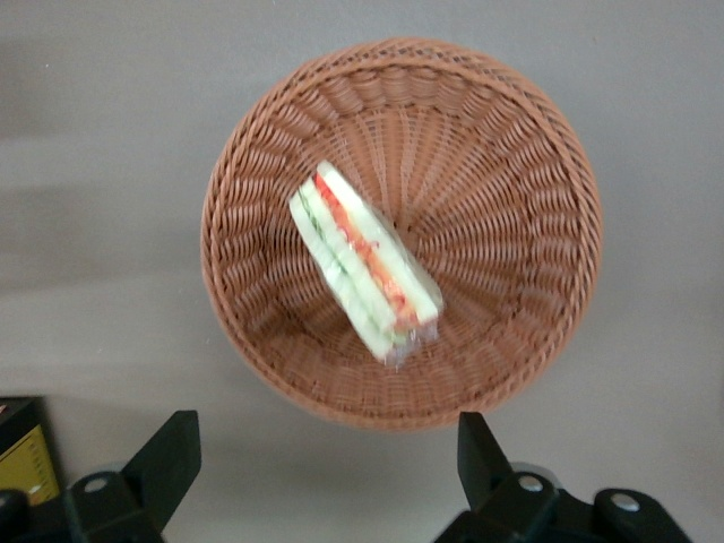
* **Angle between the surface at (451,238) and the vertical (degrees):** 86°
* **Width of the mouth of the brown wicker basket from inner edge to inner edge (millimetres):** 273 mm
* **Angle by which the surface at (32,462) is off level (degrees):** 88°
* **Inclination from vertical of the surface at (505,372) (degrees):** 33°
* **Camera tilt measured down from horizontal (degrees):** 75°
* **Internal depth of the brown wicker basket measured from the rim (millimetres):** 45 mm
